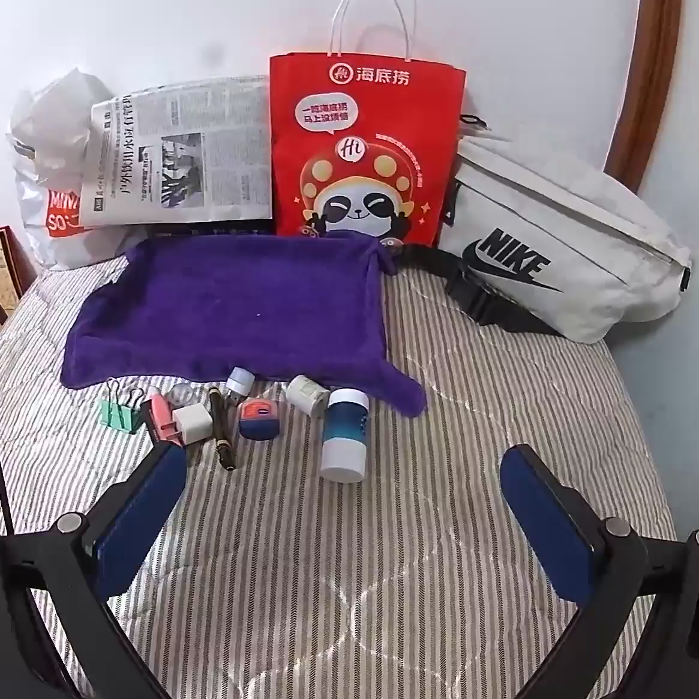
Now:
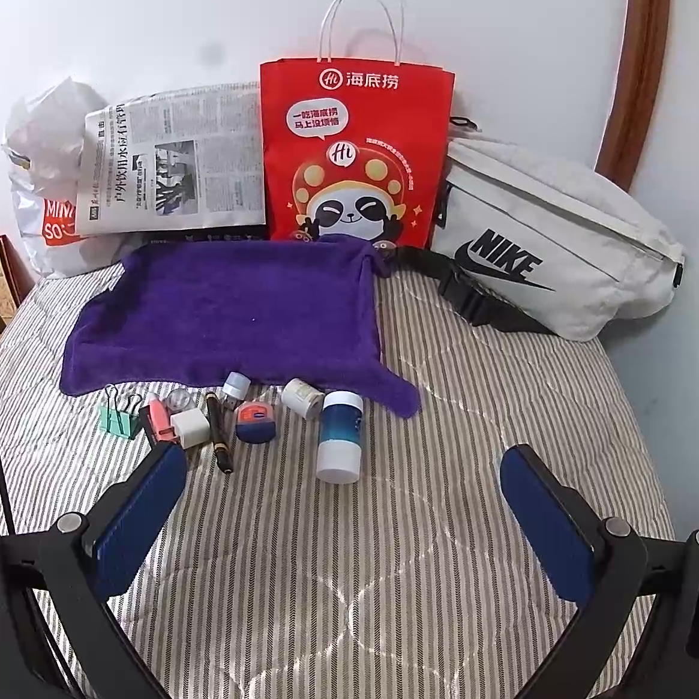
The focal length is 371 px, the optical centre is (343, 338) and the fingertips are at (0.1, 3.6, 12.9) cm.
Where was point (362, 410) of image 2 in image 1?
[368, 408]
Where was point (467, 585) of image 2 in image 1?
[470, 588]
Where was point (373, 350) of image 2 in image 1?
[379, 348]
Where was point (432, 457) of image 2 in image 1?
[438, 457]
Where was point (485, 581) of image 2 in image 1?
[489, 583]
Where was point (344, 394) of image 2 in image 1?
[349, 392]
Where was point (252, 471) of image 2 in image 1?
[254, 468]
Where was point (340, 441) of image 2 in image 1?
[345, 440]
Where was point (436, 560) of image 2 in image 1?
[440, 562]
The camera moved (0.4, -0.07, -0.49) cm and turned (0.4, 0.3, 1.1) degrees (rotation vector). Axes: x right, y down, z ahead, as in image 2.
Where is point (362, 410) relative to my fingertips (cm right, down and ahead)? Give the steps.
Match in image 1: (368, 408)
Lens distortion: small
With the camera's turn undone = (368, 408) rotated by (-0.4, -0.3, -1.1) degrees = (367, 410)
Disparity in x = 367 - 362 = 5 px, too small to triangulate
Estimated depth ≈ 34.8 cm
Right of the camera = (x - centre x) * depth / focal length = (362 - 343) * 34.8 / 371 = 1.8 cm
Down from the camera = (y - centre y) * depth / focal length = (410 - 338) * 34.8 / 371 = 6.8 cm
Offset = (right, down, depth) - fingertips = (1.8, 6.8, 34.8) - (0.1, 3.6, 12.9) = (1.7, 3.2, 21.9) cm
Would closing now pinch that exact spot? no
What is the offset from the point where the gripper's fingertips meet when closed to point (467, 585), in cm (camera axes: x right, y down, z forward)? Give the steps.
Match in image 1: (470, 588)
Lens distortion: too large to triangulate
Estimated depth ≈ 23.2 cm
Right of the camera ≈ 9.7 cm
Down from the camera ≈ 19.4 cm
Offset = (right, down, depth) - fingertips = (9.7, 19.4, 23.2) - (0.1, 3.6, 12.9) = (9.6, 15.8, 10.3) cm
Would closing now pinch that exact spot? no
